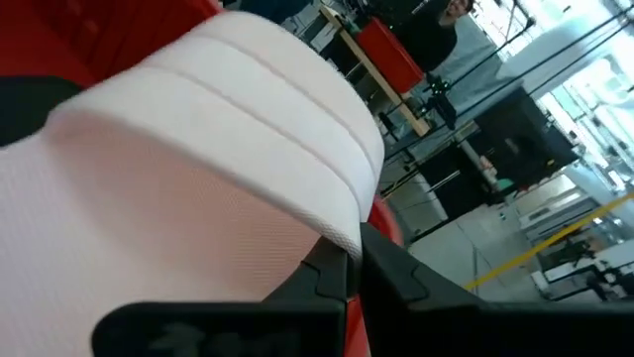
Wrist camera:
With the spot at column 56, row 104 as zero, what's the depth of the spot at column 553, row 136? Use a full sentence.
With the spot at column 56, row 104 set to zero depth, the spot at column 553, row 136 sits at 176.7 centimeters.

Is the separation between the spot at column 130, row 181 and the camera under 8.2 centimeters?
Nope.

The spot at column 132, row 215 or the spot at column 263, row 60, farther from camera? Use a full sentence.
Depth comparison of the spot at column 132, row 215 and the spot at column 263, row 60: the farther is the spot at column 132, row 215.

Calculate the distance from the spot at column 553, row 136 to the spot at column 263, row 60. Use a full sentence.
The actual distance between the spot at column 553, row 136 and the spot at column 263, row 60 is close to 255.7 centimeters.

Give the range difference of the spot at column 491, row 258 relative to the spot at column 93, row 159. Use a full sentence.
The depth gap between the spot at column 93, row 159 and the farther spot at column 491, row 258 is 373.2 centimeters.

